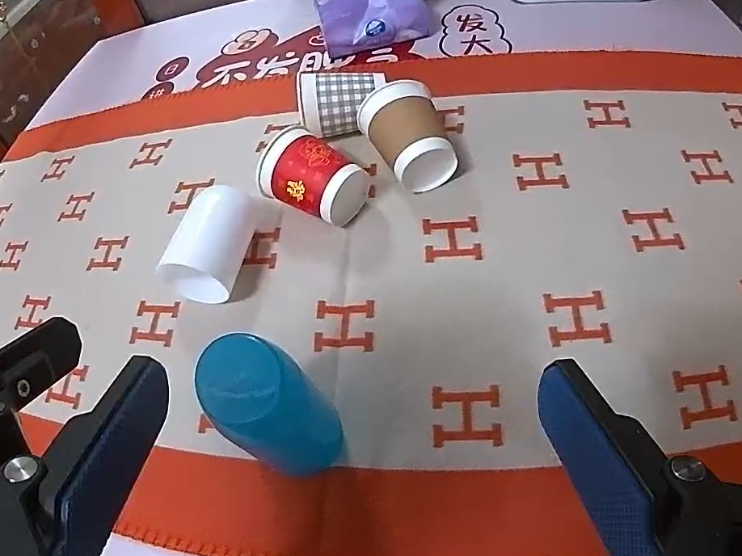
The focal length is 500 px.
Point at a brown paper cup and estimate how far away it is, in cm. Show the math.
Location: (401, 118)
Endpoints: (383, 87), (433, 187)
Apparent span = √((433 - 383)² + (187 - 87)²) = 112 px
Actual span ≈ 10.5 cm
Depth = focal length · actual span / apparent span = 500 · 10.5 / 112 = 46.9 cm
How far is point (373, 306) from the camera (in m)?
0.40
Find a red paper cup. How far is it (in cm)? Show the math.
Location: (301, 173)
Endpoints: (266, 149), (356, 212)
Apparent span = √((356 - 266)² + (212 - 149)²) = 110 px
Actual span ≈ 9.9 cm
Depth = focal length · actual span / apparent span = 500 · 9.9 / 110 = 45.0 cm
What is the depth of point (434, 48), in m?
0.61
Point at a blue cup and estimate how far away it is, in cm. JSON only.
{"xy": [252, 392], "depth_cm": 26.0}
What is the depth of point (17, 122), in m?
1.39
